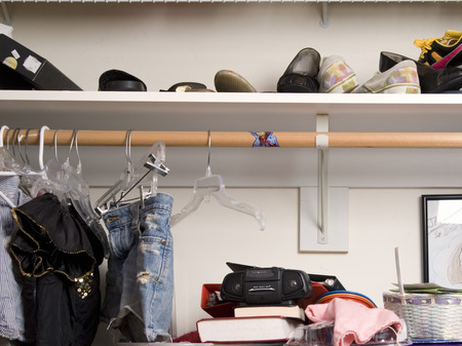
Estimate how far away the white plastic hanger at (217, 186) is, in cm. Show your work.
Edge pixels: (208, 132), (262, 229)
True size ~ 27.8 cm
Size in pixels = sqrt((262 - 208)**2 + (229 - 132)**2) = 111 px
Focal length ~ 770 px
Depth = focal length * true size / size in pixels = 770 * 27.8 / 111 = 192.8 cm
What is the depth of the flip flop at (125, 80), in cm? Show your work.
Edge pixels: (98, 83), (145, 84)
True size ~ 12.3 cm
Size in pixels = sqrt((145 - 98)**2 + (84 - 83)**2) = 47 px
Depth = focal length * true size / size in pixels = 770 * 12.3 / 47 = 201.5 cm
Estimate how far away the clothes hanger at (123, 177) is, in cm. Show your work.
Edge pixels: (132, 132), (96, 214)
True size ~ 22.2 cm
Size in pixels = sqrt((132 - 96)**2 + (214 - 132)**2) = 90 px
Depth = focal length * true size / size in pixels = 770 * 22.2 / 90 = 189.9 cm
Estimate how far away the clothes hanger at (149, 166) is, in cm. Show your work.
Edge pixels: (160, 141), (117, 205)
True size ~ 18.5 cm
Size in pixels = sqrt((160 - 117)**2 + (205 - 141)**2) = 77 px
Depth = focal length * true size / size in pixels = 770 * 18.5 / 77 = 185.0 cm
